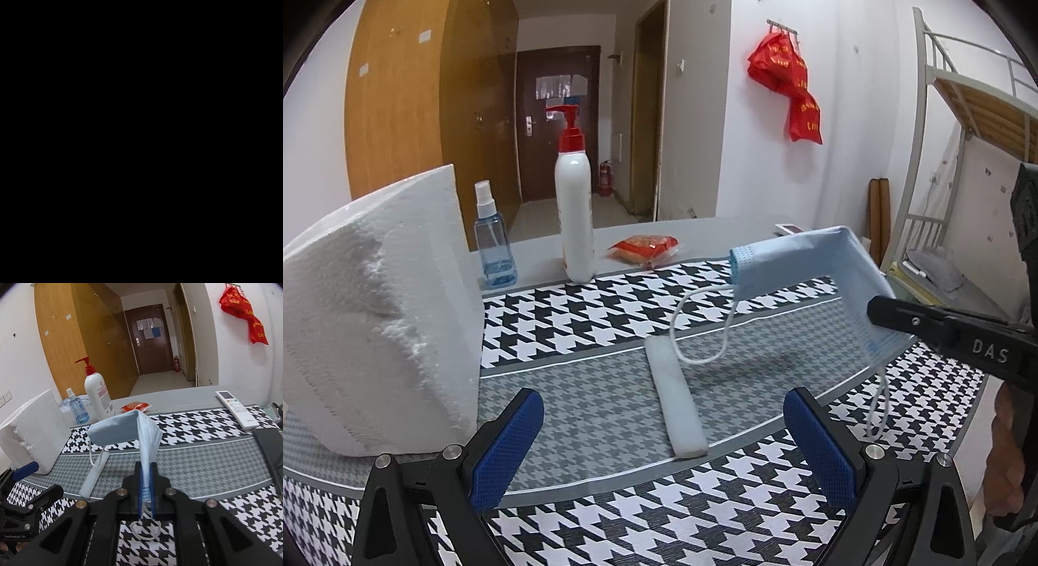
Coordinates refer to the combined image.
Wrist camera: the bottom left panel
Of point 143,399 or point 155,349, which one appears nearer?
point 143,399

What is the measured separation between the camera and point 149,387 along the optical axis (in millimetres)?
2722

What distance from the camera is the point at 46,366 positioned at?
1.212 metres

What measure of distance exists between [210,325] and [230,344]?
25.8 cm

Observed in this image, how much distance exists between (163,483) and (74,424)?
437mm

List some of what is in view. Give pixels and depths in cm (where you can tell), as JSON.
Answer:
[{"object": "face mask", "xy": [123, 428], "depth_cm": 15.9}, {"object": "phone", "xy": [277, 459]}, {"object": "houndstooth mat", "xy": [199, 422], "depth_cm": 29.2}]

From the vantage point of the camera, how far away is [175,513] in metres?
0.059

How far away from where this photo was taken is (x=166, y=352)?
3.277m

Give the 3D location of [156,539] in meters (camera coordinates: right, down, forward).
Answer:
(0.018, 0.144, 0.121)

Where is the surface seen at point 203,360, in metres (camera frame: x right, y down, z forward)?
(0.766, -0.813, 1.407)

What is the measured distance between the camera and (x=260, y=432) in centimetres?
19.7

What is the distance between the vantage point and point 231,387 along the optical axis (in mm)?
412

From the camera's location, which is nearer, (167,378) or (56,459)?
(56,459)

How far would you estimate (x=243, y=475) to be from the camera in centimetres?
15.5

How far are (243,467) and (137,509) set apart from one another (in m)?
0.204

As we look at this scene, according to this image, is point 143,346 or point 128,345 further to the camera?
point 143,346

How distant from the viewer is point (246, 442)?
205mm

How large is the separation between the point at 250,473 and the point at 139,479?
0.194 meters
